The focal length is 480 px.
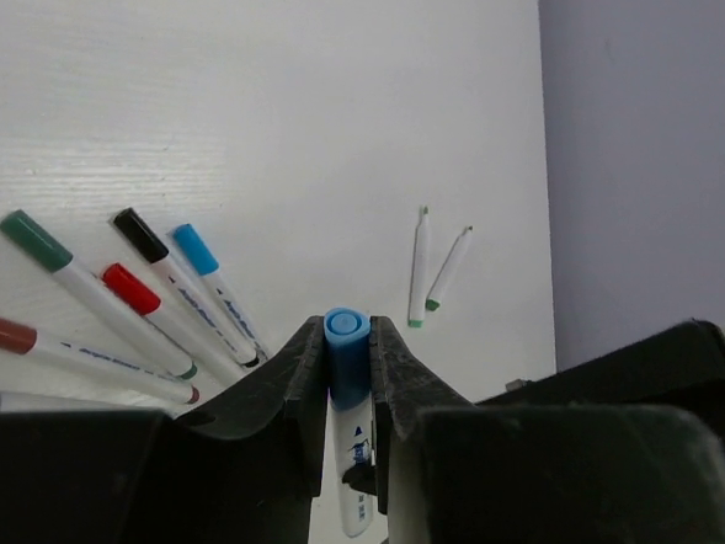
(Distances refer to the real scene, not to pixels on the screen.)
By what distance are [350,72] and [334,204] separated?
10.8 cm

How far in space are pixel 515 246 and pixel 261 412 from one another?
56.5cm

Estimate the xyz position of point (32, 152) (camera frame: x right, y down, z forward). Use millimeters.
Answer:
(-154, -56, 224)

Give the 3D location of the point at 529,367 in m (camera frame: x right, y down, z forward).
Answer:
(0.223, 0.127, 0.640)

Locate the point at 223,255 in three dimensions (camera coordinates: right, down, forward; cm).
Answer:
(-8.6, -1.0, 29.9)

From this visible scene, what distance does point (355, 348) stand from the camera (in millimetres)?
124

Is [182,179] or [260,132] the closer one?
[182,179]

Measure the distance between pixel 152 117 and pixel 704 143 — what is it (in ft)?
2.077

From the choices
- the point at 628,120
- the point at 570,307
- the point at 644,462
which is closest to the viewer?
the point at 644,462

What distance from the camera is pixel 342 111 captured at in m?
0.373

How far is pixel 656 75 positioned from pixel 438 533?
2.411 feet

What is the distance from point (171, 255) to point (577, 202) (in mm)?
606

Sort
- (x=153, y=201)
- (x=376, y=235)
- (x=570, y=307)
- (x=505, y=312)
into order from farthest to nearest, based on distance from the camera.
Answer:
(x=570, y=307) → (x=505, y=312) → (x=376, y=235) → (x=153, y=201)

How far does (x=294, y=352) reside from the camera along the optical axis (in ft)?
0.352

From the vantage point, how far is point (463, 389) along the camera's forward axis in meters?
0.511

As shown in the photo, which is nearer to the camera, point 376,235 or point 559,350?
point 376,235

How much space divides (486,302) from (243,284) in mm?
322

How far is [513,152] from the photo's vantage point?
595 millimetres

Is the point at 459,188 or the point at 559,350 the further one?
the point at 559,350

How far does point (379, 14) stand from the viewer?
0.404 metres

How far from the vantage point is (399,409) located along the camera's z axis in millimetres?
76

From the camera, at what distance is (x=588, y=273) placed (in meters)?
0.707

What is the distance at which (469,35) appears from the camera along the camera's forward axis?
0.512 metres
